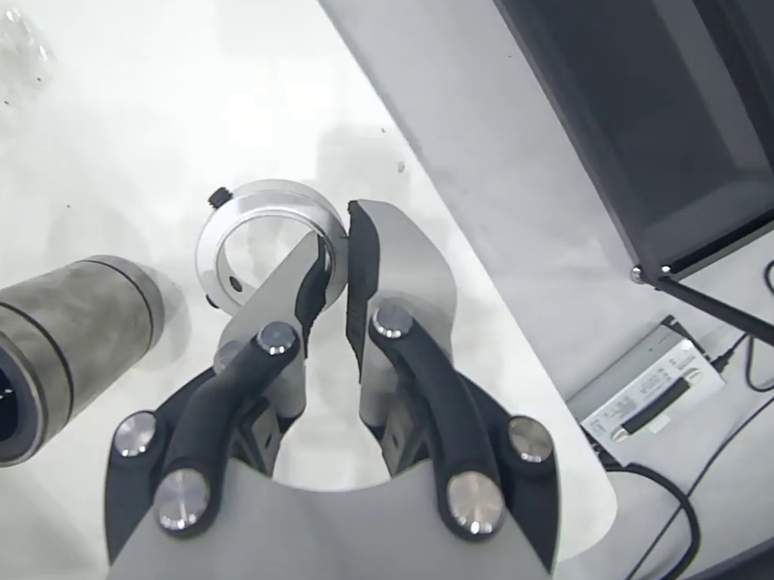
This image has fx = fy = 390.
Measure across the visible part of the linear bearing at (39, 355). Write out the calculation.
Actual size ≈ 4.8 cm
Edge pixels: (11, 286), (67, 423)
Size in pixels = √((67 - 11)² + (423 - 286)²) = 148 px
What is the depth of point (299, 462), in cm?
18.1
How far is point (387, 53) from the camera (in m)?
0.69
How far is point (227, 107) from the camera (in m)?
0.15
